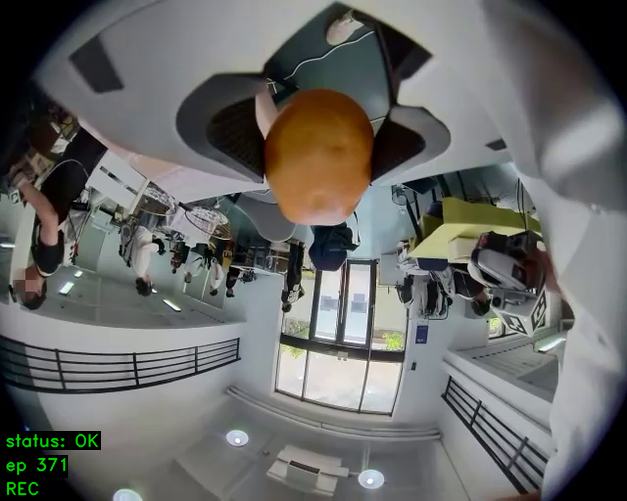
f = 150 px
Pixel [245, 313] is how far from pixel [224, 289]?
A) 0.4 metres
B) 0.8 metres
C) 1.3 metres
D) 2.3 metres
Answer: C)
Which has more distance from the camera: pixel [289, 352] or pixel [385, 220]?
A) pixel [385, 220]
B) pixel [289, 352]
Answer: B)
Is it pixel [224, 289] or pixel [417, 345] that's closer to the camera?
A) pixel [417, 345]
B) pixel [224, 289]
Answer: A)
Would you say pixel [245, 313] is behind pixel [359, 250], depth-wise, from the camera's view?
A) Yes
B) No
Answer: A)
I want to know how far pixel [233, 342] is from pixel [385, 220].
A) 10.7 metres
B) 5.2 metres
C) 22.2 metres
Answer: B)
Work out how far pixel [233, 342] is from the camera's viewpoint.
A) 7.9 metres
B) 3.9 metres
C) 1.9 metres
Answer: B)
